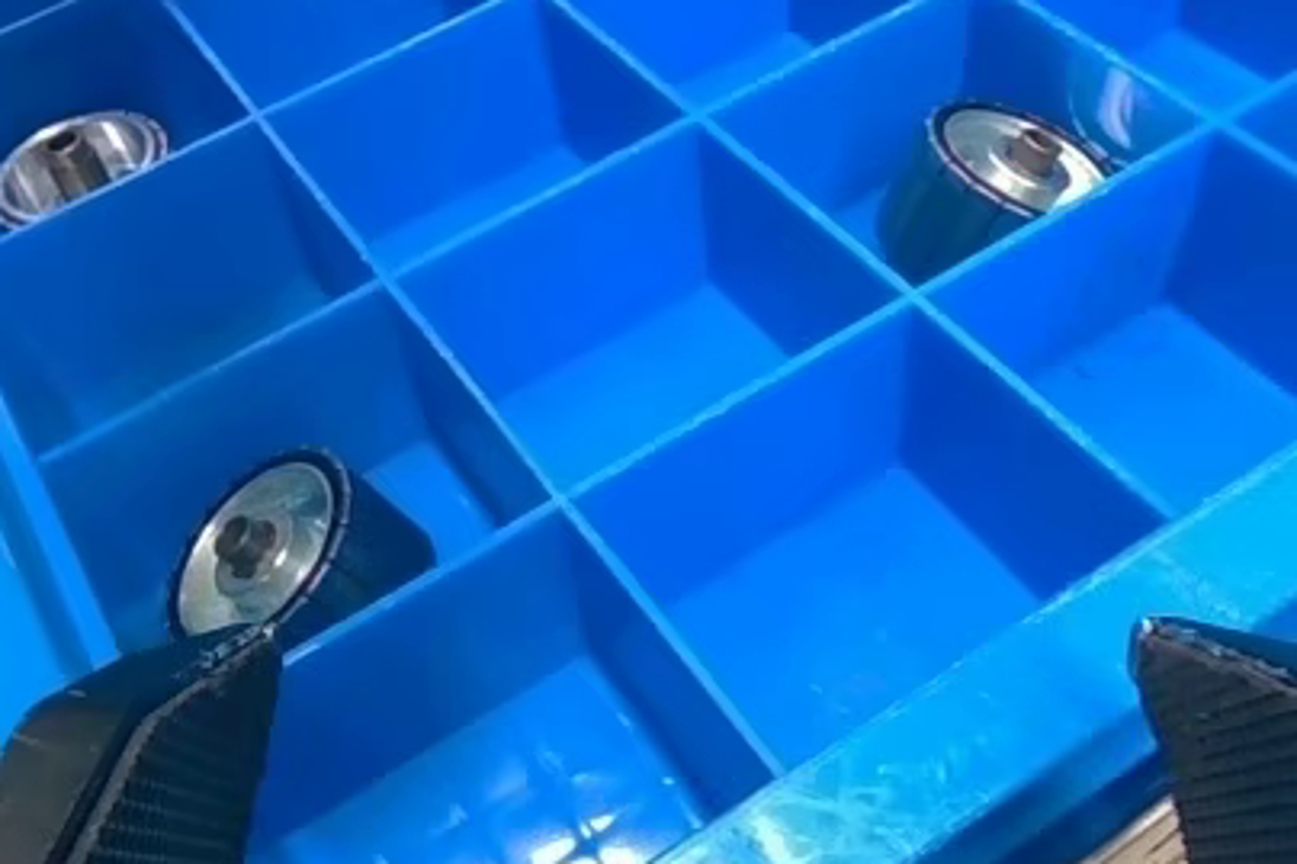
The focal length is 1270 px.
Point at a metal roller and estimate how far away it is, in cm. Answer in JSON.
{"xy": [303, 544], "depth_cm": 17.4}
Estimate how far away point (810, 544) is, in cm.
19.6
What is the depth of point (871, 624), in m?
0.19
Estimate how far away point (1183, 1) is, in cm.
24.6
